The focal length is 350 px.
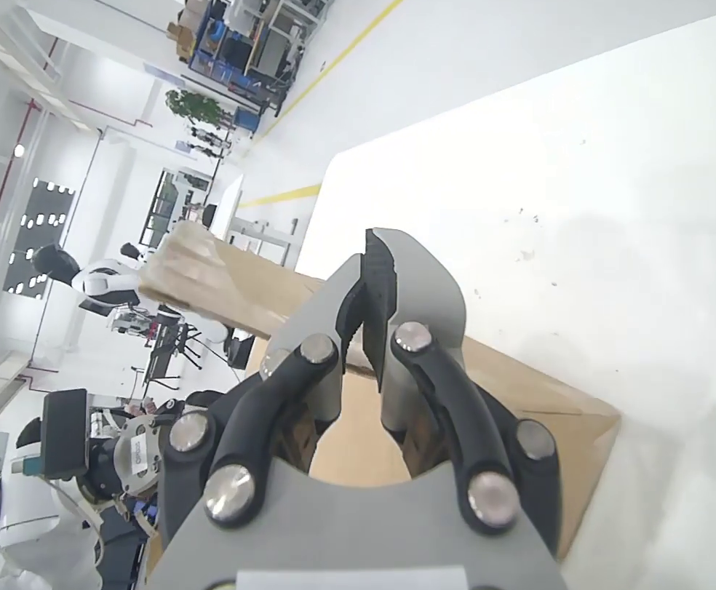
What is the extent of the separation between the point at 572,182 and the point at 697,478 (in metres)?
0.215

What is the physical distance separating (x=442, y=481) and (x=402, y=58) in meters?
2.426

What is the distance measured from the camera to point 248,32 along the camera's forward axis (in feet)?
15.602

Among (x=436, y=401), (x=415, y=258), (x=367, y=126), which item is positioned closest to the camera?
(x=436, y=401)

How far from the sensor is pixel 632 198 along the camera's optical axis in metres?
0.230

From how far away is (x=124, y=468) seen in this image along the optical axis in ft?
1.161

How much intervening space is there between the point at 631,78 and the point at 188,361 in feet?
18.834

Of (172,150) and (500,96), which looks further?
(172,150)

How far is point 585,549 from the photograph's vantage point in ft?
0.725

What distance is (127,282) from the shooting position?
2.074 meters

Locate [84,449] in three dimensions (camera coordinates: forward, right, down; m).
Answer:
(0.301, -0.231, 0.130)

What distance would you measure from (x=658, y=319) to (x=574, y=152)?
0.152 meters

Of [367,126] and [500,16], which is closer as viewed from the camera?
[500,16]

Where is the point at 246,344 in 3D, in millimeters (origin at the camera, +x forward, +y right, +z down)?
(2300, -735, 319)

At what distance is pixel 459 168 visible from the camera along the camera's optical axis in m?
0.406

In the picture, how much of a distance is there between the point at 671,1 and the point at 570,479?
1209 mm

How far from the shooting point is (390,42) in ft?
7.198

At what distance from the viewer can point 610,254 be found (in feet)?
0.781

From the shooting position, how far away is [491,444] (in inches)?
2.63

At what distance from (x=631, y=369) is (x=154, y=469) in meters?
0.418

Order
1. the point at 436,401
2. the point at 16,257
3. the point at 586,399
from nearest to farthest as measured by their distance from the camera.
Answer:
the point at 436,401 → the point at 586,399 → the point at 16,257

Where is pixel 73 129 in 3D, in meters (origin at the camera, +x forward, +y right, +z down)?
(6.263, -5.476, -3.142)

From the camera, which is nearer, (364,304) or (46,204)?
(364,304)
